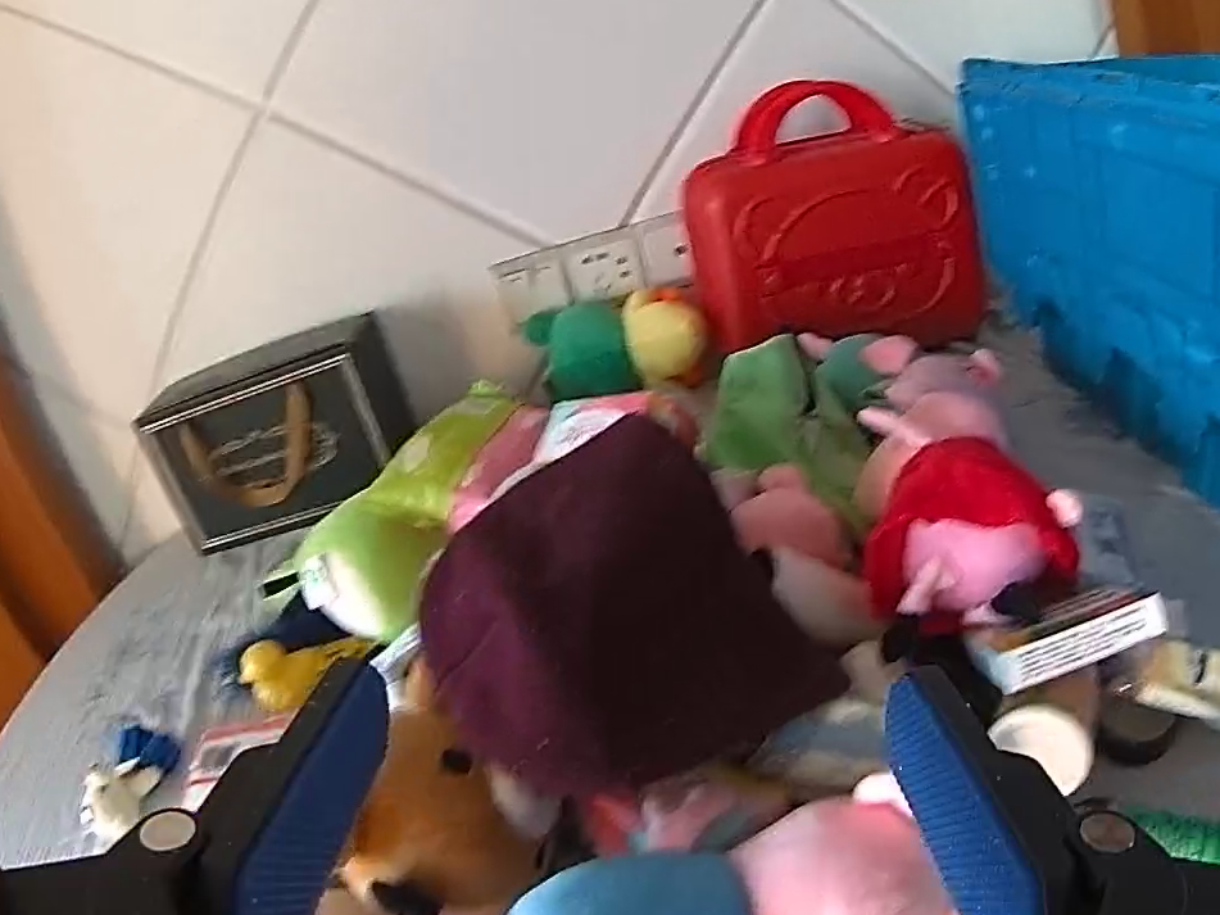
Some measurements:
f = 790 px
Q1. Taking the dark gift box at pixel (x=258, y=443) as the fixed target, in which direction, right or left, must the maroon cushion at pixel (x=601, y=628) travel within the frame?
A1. left

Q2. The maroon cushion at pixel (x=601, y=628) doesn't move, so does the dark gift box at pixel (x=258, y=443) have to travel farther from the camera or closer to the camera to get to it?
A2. closer

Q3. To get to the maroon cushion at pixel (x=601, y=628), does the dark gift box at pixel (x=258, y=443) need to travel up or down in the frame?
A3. down

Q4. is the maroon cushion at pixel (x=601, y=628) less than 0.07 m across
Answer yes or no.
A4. no

